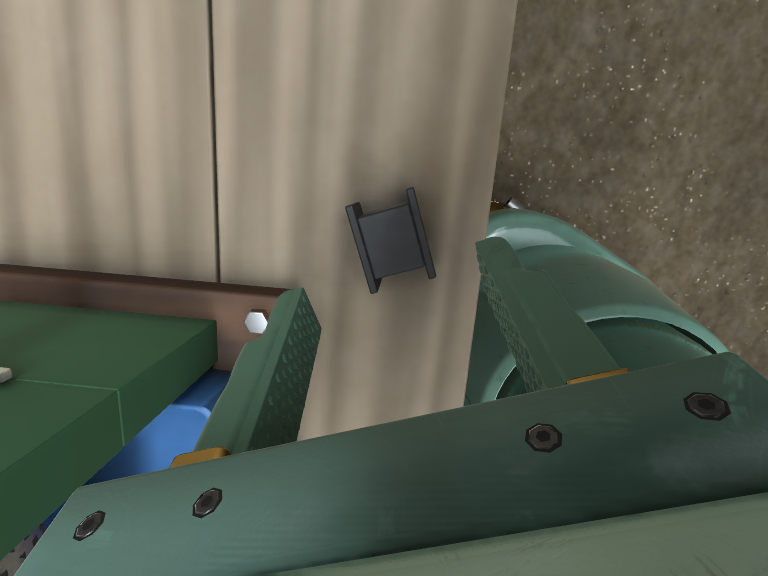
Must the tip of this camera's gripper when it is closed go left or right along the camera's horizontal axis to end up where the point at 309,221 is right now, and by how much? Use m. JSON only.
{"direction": "left", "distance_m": 0.044}

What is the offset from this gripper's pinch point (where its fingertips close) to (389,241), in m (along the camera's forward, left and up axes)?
(0.041, 0.001, 0.022)

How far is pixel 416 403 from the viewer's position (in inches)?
9.65

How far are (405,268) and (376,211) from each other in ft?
0.102

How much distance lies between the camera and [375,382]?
9.59 inches

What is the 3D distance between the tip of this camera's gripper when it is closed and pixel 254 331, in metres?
0.098

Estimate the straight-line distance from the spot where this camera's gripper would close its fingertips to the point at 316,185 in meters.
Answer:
0.093

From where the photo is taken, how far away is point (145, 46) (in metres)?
0.206

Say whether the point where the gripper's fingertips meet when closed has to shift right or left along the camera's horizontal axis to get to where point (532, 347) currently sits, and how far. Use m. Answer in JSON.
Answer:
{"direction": "right", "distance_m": 0.029}

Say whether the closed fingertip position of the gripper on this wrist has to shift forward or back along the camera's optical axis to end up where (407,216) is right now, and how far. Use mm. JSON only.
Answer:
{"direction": "forward", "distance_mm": 38}

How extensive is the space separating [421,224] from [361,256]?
3.2 centimetres

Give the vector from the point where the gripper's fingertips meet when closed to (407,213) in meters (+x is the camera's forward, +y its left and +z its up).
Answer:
(0.038, -0.007, 0.034)

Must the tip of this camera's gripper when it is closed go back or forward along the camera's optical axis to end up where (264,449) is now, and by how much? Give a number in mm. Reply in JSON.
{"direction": "back", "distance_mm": 84}

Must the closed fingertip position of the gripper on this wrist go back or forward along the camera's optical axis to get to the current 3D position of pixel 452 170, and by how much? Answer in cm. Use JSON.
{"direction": "forward", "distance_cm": 5.8}

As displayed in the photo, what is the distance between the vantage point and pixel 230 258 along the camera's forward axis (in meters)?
0.231

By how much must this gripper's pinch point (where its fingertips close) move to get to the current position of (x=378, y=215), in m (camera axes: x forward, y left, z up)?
(0.039, 0.006, 0.033)

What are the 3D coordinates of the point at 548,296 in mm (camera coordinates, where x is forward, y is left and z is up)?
(104, -41, -2)

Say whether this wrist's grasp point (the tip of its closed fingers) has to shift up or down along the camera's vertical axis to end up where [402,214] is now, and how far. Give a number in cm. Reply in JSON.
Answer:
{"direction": "up", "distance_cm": 3.4}

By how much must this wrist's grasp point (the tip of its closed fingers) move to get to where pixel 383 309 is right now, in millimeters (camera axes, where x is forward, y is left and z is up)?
(79, 4, -12)

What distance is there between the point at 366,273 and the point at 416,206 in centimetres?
3.9
